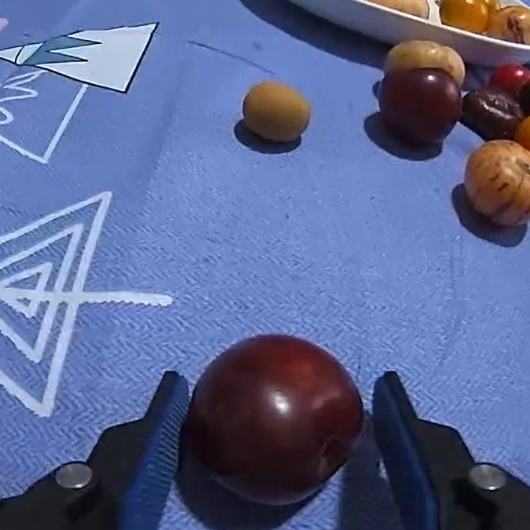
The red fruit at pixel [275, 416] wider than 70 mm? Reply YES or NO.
NO
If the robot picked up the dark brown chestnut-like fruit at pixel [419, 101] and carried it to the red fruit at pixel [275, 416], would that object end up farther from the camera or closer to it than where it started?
closer
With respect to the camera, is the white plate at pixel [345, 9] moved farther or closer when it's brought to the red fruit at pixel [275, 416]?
closer
